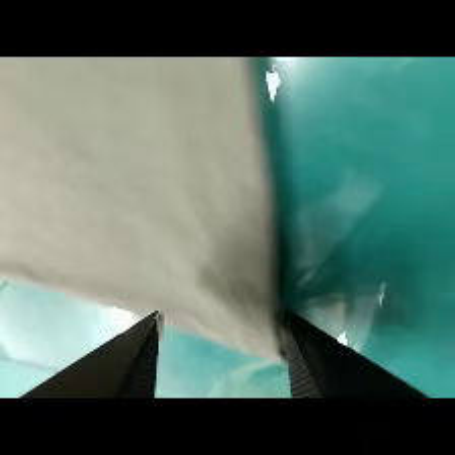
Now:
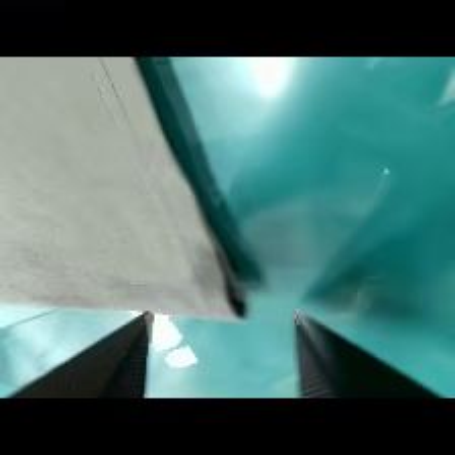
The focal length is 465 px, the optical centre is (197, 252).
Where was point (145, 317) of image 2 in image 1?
on the gripper
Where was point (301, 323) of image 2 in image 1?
on the gripper
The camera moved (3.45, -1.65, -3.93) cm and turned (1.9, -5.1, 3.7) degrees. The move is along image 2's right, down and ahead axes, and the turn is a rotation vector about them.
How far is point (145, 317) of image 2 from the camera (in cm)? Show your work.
Match in image 1: it moves with the camera, so can't triangulate
Depth by eye ~ 16.0 cm
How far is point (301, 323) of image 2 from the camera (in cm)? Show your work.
Match in image 1: it moves with the camera, so can't triangulate
Depth by eye ~ 15.3 cm
